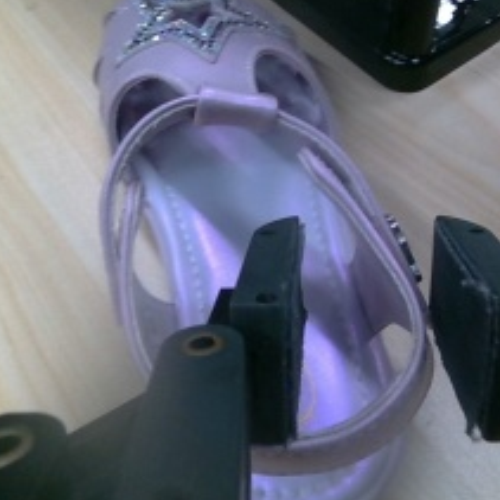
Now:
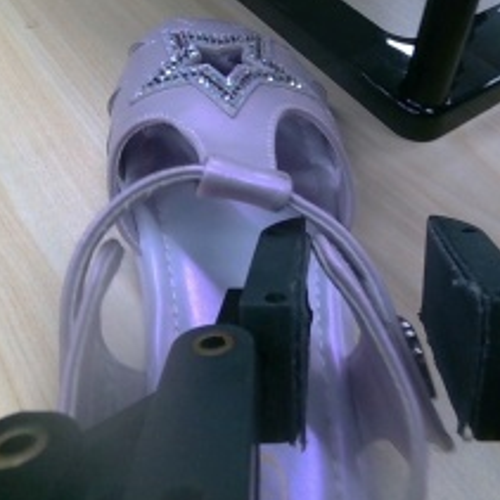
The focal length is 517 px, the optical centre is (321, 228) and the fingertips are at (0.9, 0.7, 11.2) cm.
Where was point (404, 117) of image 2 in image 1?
[389, 68]
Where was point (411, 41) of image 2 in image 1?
out of view
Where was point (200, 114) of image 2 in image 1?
[182, 65]
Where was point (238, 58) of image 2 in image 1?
[207, 10]
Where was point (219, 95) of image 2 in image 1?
[197, 45]
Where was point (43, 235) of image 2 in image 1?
[54, 204]
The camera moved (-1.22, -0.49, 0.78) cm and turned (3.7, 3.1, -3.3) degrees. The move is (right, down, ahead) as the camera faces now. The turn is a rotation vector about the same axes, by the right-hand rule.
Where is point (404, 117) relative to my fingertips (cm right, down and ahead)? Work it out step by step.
Match in image 1: (389, 68)
Lens distortion: small
Corrected for the turn = (389, 68) rotated by (-3.7, -3.1, 3.3) degrees = (368, 108)
Shift in x = 368 - 404 = -36 px
Pixels from centre = 368 - 321 = 47 px
Depth = (focal length * move right - pixels from centre * move ahead) / shift = (517 * (-1.22) - 47 * 0.78) / (-36) = (-630.74 - 36.66) / (-36) = -667.4 / (-36) = 18.5 cm
Right of the camera = (x - centre x) * depth / focal length = (404 - 321) * 18.5 / 517 = 3.0 cm
Down from the camera = (y - centre y) * depth / focal length = (117 - 228) * 18.5 / 517 = -4.0 cm
Offset = (right, down, depth) - fingertips = (3.0, -4.0, 18.5) - (0.9, 0.7, 11.2) = (2.1, -4.7, 7.3) cm
Between the fingers? no
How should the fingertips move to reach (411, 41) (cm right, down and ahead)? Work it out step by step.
Match in image 1: out of view, so can't triangulate
Depth ≈ 20.7 cm
Right of the camera = (x - centre x) * depth / focal length = (411 - 321) * 20.7 / 517 = 3.6 cm
Down from the camera = (y - centre y) * depth / focal length = (41 - 228) * 20.7 / 517 = -7.5 cm
Offset = (right, down, depth) - fingertips = (3.6, -7.5, 20.7) - (0.9, 0.7, 11.2) = (2.7, -8.2, 9.5) cm
Between the fingers? no
